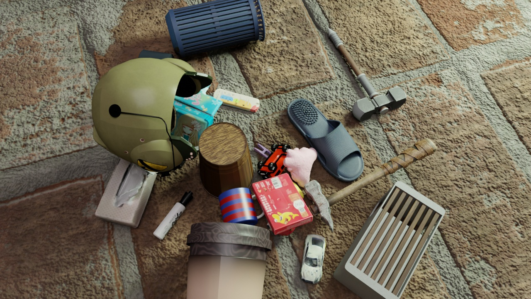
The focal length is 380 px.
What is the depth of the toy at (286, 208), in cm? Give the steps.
Edges: (262, 180), (291, 233)
Actual size ~ 13.8 cm
Size in the image = sqrt((291 - 262)**2 + (233 - 180)**2) = 60 px
Depth = focal length * actual size / size in the image = 380 * 13.8 / 60 = 87.4 cm
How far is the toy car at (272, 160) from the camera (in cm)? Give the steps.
Edges: (289, 145), (262, 178)
Actual size ~ 10.2 cm
Size in the image = sqrt((289 - 262)**2 + (178 - 145)**2) = 43 px
Depth = focal length * actual size / size in the image = 380 * 10.2 / 43 = 90.1 cm
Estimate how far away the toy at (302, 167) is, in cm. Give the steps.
Edges: (303, 146), (303, 187)
Actual size ~ 9.6 cm
Size in the image = 187 - 146 = 41 px
Depth = focal length * actual size / size in the image = 380 * 9.6 / 41 = 89.0 cm
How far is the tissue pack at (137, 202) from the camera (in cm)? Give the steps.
Edges: (129, 162), (104, 219)
Actual size ~ 14.3 cm
Size in the image = sqrt((129 - 104)**2 + (219 - 162)**2) = 62 px
Depth = focal length * actual size / size in the image = 380 * 14.3 / 62 = 87.6 cm
